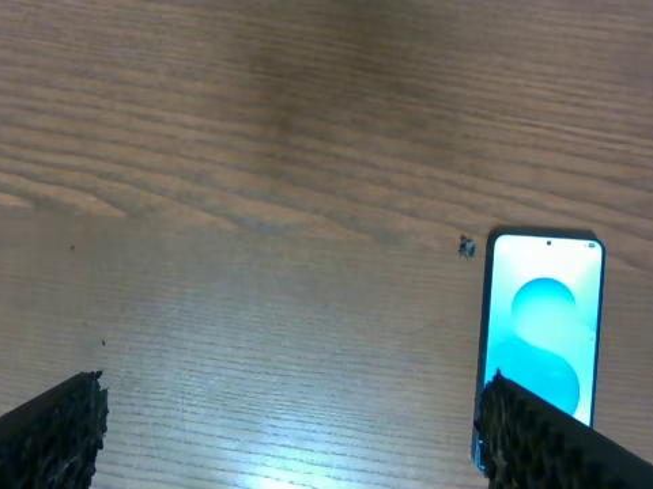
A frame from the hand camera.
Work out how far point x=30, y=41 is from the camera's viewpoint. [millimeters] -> 270
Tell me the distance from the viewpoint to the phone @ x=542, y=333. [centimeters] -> 29.3
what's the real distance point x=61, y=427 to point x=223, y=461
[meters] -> 0.234
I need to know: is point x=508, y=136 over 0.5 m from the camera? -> no
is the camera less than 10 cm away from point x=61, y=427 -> yes
